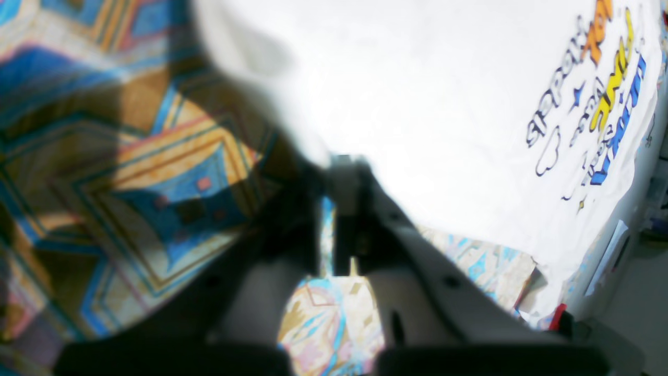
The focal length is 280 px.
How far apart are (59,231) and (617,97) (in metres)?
0.50

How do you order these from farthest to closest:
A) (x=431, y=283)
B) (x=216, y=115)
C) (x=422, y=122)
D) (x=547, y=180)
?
1. (x=547, y=180)
2. (x=422, y=122)
3. (x=216, y=115)
4. (x=431, y=283)

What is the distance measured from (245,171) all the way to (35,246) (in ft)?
0.19

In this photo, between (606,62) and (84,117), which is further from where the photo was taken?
(606,62)

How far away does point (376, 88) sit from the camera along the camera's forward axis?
11.5cm

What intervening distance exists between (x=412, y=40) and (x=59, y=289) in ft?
0.49

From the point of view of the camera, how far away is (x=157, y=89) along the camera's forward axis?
0.252ft

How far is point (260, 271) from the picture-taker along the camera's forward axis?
0.228 ft

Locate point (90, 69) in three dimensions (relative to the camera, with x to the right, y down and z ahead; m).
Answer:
(-0.061, -0.030, 0.068)

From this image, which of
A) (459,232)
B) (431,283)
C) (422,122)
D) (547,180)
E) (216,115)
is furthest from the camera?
(547,180)

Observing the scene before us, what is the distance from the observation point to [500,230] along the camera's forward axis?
23.4 cm

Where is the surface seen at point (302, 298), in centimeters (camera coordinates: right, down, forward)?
(-1.7, 5.0, 13.1)

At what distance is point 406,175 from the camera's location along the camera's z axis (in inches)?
5.66

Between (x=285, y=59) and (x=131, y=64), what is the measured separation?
43 mm

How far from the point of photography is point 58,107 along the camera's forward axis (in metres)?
0.07

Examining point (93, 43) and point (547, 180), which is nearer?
point (93, 43)

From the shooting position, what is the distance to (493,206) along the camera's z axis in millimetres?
213

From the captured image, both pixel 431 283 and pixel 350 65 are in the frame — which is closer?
pixel 431 283

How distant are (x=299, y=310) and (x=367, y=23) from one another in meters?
0.13

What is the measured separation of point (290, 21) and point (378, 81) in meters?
0.04

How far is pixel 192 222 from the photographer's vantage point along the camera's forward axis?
3.67 inches

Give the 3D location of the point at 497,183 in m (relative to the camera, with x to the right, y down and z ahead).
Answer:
(0.115, -0.006, 0.205)

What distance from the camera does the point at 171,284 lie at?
0.311 ft
